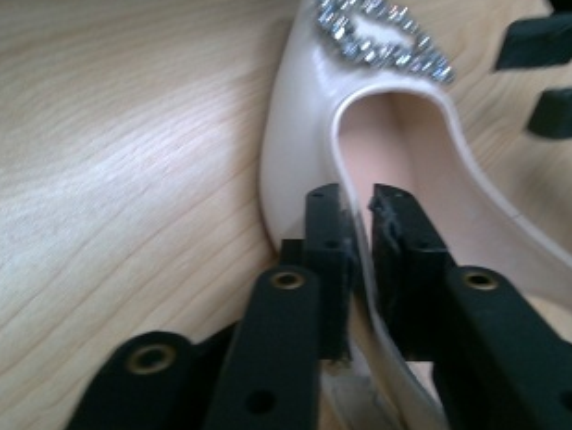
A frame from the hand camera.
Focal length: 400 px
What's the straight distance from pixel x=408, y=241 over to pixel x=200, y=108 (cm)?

9.5 centimetres

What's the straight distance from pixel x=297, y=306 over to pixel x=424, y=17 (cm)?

24.5 centimetres

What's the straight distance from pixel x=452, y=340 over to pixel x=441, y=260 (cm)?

1.6 centimetres

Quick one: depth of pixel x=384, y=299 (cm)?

8.7 centimetres

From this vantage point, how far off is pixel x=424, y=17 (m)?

0.247 metres

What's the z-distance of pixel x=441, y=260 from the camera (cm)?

7.7 centimetres

